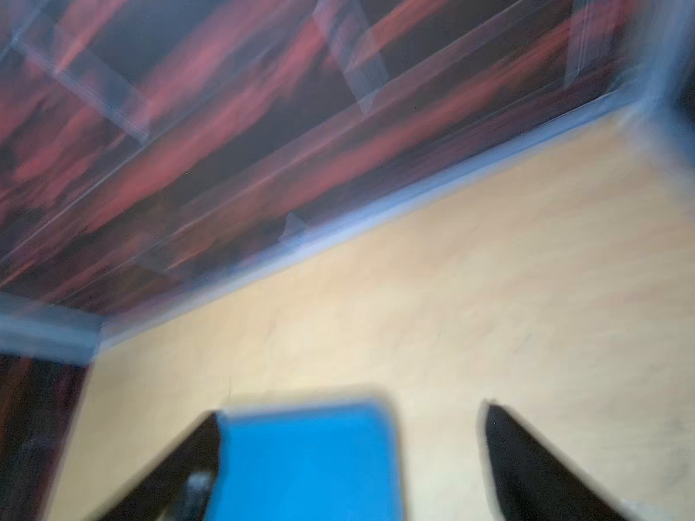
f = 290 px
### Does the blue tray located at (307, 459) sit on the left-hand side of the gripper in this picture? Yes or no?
Yes.

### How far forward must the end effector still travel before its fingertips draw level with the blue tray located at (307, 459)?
0.157 metres.

